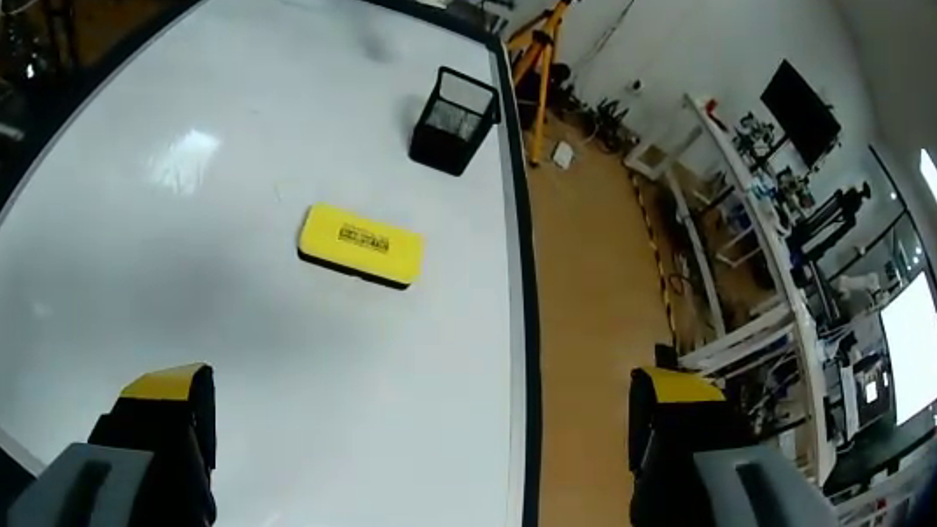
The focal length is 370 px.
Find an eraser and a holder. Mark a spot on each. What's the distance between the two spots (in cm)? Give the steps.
Eraser: at (359, 244), depth: about 33.1 cm
Holder: at (450, 121), depth: about 40.0 cm
Offset across the image: about 15.7 cm
Depth offset = 40.0 - 33.1 = 6.9 cm
Straight-line distance = sqrt(offset across the image^2 + depth offset^2) = sqrt(15.7^2 + 6.9^2) = 17.1 cm
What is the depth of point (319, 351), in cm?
27.9
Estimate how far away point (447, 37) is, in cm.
70.5
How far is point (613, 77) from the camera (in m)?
2.43
